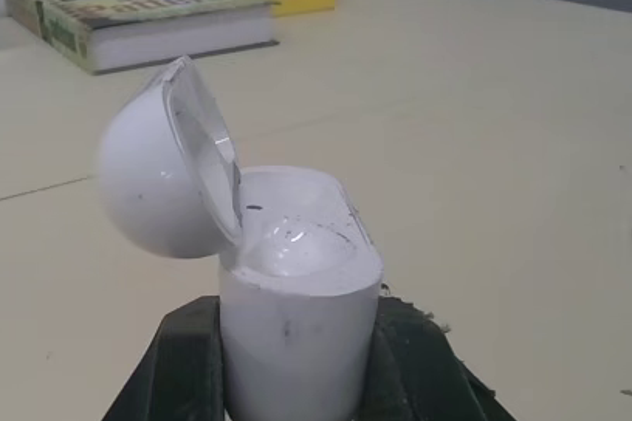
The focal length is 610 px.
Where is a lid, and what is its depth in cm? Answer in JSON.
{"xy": [168, 167], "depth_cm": 6.8}
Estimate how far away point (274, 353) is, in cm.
7.5
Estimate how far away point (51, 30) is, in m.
0.464
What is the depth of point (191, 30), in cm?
44.2
